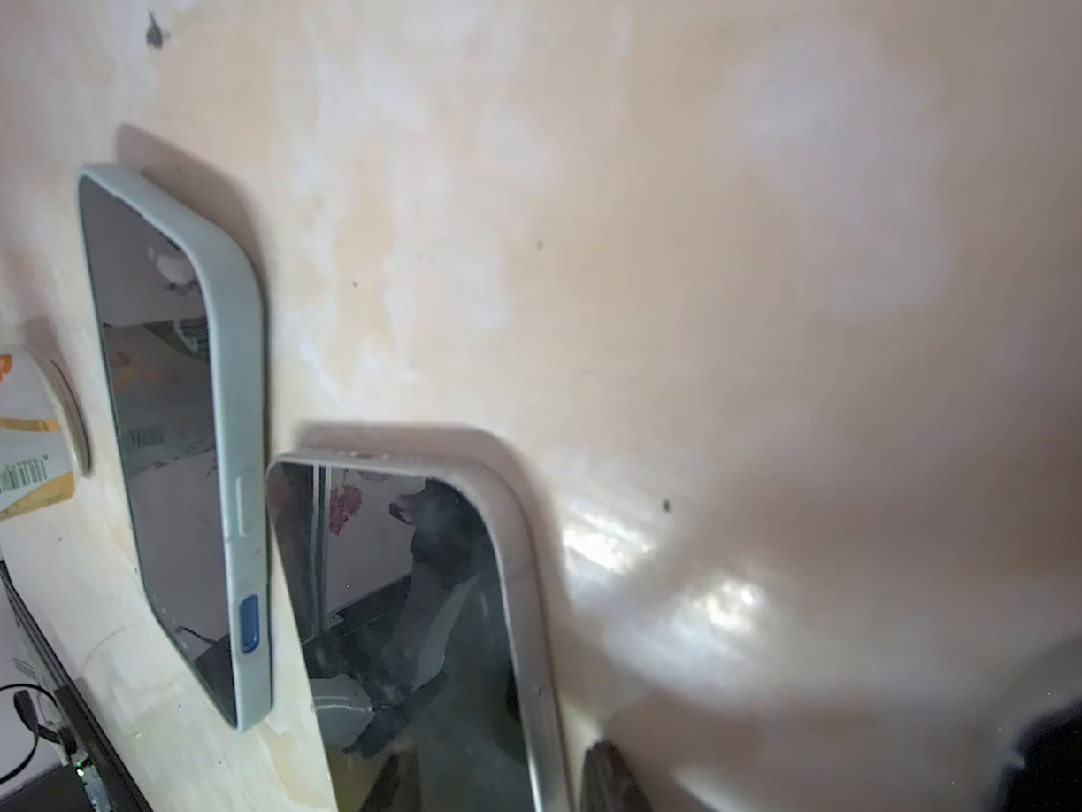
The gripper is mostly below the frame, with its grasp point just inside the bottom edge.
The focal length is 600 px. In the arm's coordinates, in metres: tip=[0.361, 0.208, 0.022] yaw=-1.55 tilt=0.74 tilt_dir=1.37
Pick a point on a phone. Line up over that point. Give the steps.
Phone: at (437, 596)
Where the gripper would land: (524, 746)
Offset right in the image ≈ -0.020 m
Offset up in the image ≈ 0.019 m
Image right, in the arm's axes = (cos(yaw), sin(yaw)) = (cos(-1.55), sin(-1.55)) = (0.021, -1.000)
Image up, in the arm's axes = (-sin(yaw), cos(yaw)) = (1.000, 0.021)
Move = offset right × image right + offset up × image up = -0.020 × (0.021, -1.000) + 0.019 × (1.000, 0.021) = (0.019, 0.020) m
Target = tip + move = (0.361, 0.208) + (0.019, 0.020) = (0.380, 0.228) m
Length of the move = √(0.019² + 0.020²) = 0.028 m
Already lined up (within 0.02 m)? 0.028 ≥ 0.02, so no
